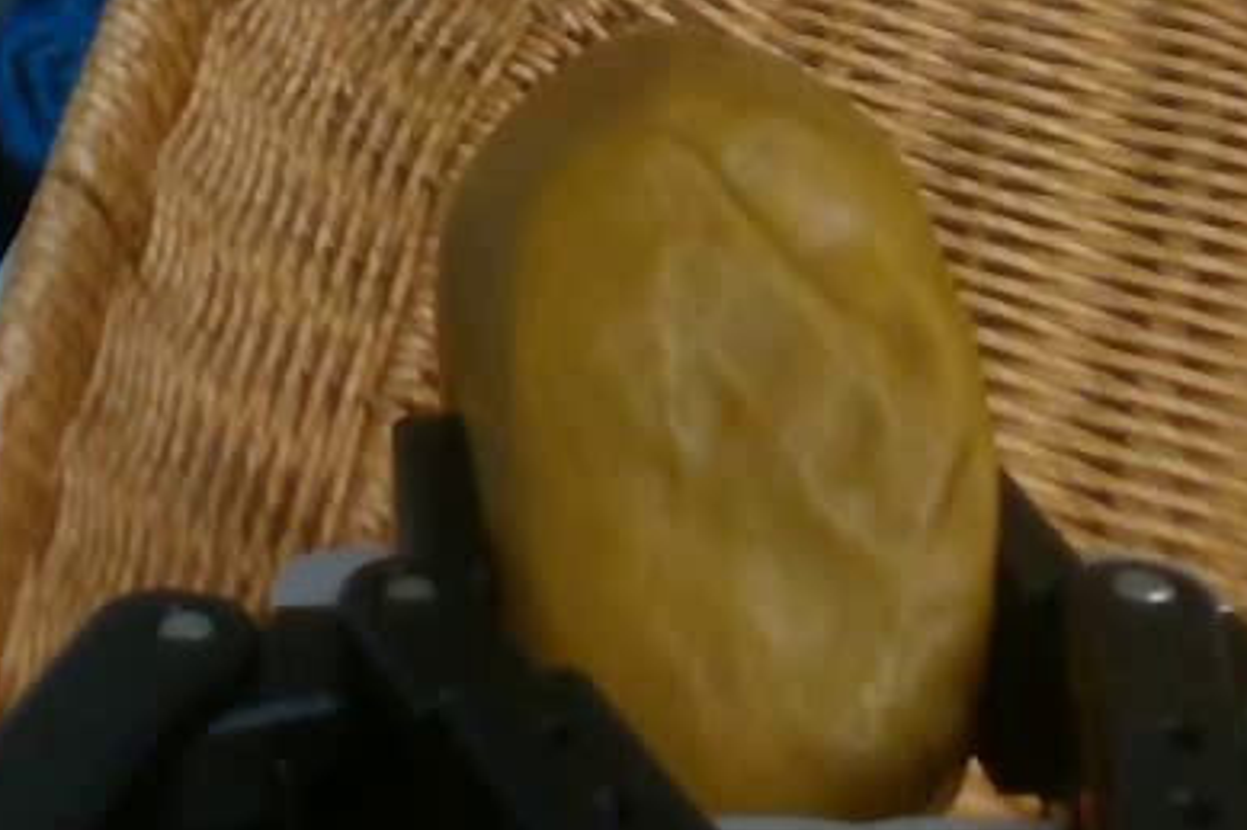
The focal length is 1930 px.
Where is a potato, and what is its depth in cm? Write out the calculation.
Pixel: (716, 376)
Edges: (481, 500), (975, 371)
Size in the image = √((975 − 481)² + (500 − 371)²) = 511 px
Physical size ≈ 4.0 cm
Depth = focal length × physical size / size in the image = 1930 × 4.0 / 511 = 15.1 cm
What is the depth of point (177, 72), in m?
0.297
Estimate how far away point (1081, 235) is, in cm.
31.2
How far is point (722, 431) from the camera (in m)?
0.147
